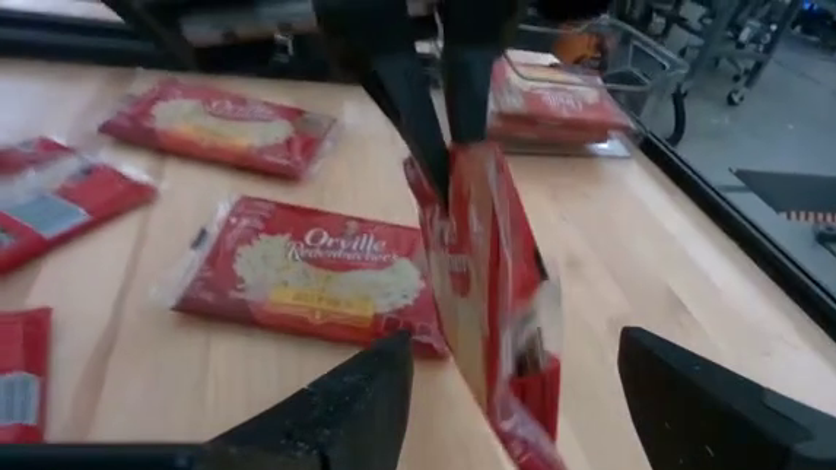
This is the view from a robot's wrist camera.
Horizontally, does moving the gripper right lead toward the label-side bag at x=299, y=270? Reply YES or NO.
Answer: NO
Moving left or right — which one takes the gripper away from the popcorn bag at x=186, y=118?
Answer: right
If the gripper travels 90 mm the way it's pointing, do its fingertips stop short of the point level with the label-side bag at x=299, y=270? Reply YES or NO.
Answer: YES
